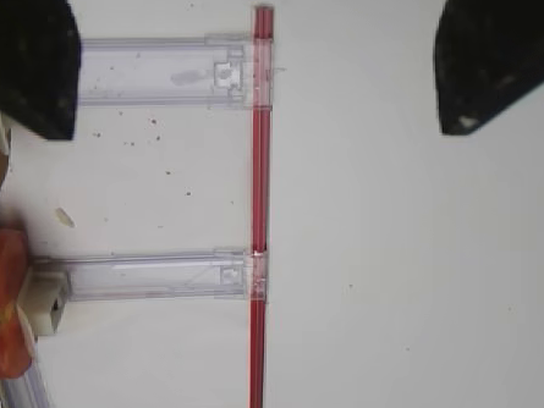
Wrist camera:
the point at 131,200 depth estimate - 37.1 cm
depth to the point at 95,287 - 40.0 cm
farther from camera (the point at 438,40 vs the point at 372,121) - the point at 372,121
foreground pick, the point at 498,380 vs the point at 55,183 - the point at 55,183
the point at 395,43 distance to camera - 33.8 cm
